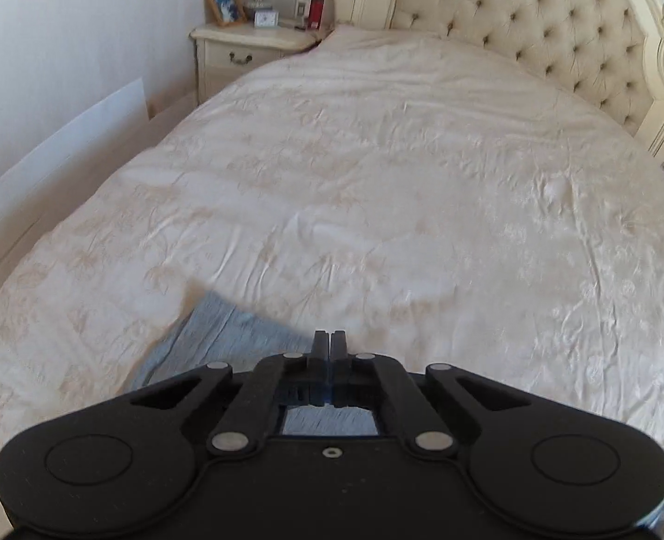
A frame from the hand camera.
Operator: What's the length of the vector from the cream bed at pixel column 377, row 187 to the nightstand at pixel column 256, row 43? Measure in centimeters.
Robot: about 95.3 centimeters
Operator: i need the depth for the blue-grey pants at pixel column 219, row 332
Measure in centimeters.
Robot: about 37.6 centimeters
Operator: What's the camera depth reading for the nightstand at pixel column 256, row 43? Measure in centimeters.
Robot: about 109.6 centimeters
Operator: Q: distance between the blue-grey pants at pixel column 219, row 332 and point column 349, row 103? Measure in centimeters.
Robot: about 61.1 centimeters
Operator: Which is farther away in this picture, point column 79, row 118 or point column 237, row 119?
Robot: point column 79, row 118
